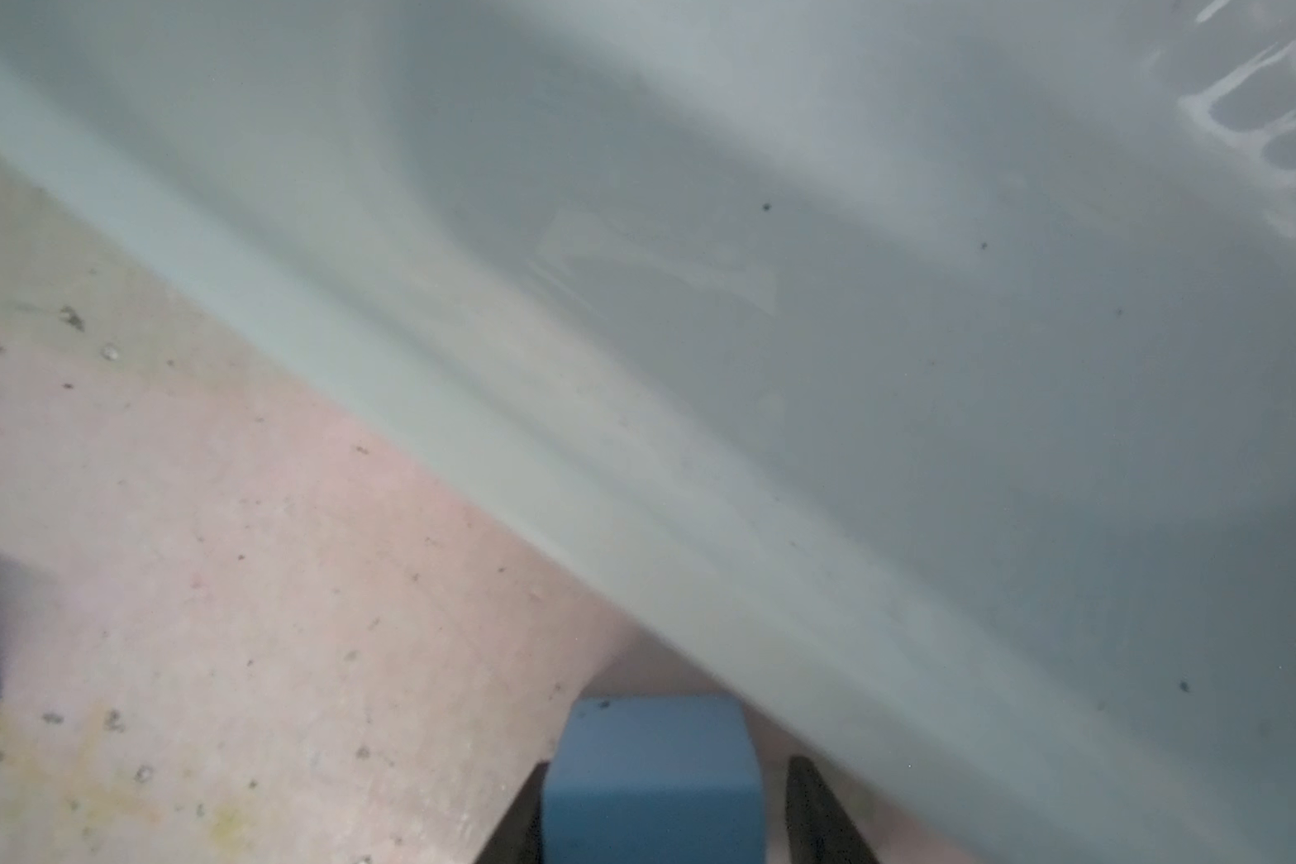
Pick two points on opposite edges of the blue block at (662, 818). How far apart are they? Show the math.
Actual size ≈ 3.0 cm
Endpoints: (542, 820), (763, 818)
Size in pixels = √((763 - 542)² + (820 - 818)²) = 221 px
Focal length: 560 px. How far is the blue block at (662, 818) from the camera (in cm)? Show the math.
Distance = focal length · actual size / size in pixels = 560 · 3.0 / 221 = 7.6 cm
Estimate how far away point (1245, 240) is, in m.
0.101
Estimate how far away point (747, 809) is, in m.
0.075
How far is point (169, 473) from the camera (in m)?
0.104
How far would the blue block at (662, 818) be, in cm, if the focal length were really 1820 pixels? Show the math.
Distance = focal length · actual size / size in pixels = 1820 · 3.0 / 221 = 24.7 cm
